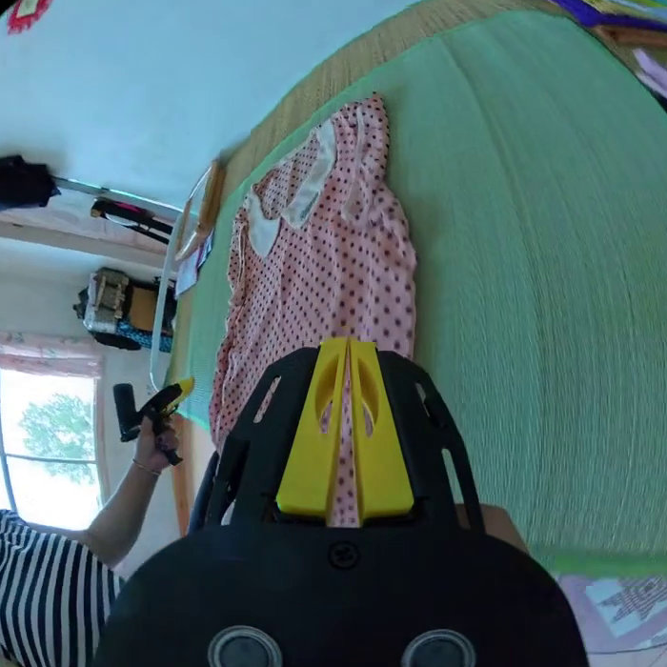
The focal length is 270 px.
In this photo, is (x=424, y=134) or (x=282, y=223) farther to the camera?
(x=282, y=223)

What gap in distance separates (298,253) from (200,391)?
0.759m

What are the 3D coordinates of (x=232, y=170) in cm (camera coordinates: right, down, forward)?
(-53.5, -86.4, 122.7)

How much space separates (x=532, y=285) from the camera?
264 mm

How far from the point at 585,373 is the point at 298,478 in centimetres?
31.1

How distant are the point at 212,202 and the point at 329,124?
3.036ft

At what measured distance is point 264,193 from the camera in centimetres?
84.9

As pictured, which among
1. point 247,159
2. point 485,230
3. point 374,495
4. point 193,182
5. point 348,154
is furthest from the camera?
point 193,182

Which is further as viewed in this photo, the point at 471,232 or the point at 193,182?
the point at 193,182

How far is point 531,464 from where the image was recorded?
22.7cm

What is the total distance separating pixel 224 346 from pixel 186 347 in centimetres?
64.3

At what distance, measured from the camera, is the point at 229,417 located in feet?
2.322

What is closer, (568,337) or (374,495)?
(374,495)

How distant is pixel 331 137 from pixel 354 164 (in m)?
0.177

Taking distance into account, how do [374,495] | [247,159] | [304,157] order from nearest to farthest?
[374,495]
[304,157]
[247,159]

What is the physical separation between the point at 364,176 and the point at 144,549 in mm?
5939

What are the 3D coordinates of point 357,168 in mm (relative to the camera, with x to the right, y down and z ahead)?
(48, -351, 511)

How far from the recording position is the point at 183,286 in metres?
1.507

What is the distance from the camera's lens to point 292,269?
638 millimetres

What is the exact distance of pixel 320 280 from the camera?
548mm

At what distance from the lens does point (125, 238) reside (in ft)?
7.771

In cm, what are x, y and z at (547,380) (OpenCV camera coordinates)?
(23.6, 4.9, 23.6)

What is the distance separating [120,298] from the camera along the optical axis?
9.280ft
